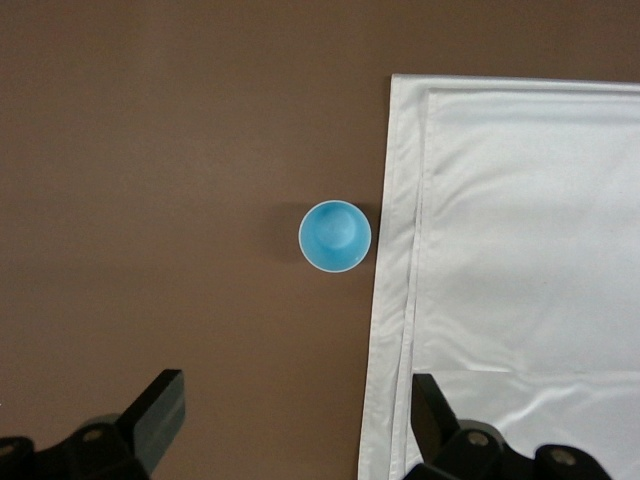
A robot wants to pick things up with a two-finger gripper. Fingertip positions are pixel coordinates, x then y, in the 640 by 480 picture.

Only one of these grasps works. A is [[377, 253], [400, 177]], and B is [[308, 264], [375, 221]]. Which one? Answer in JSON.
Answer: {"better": "B", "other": "slips"}

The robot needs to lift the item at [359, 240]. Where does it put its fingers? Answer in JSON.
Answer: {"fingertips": [[295, 235], [373, 245]]}

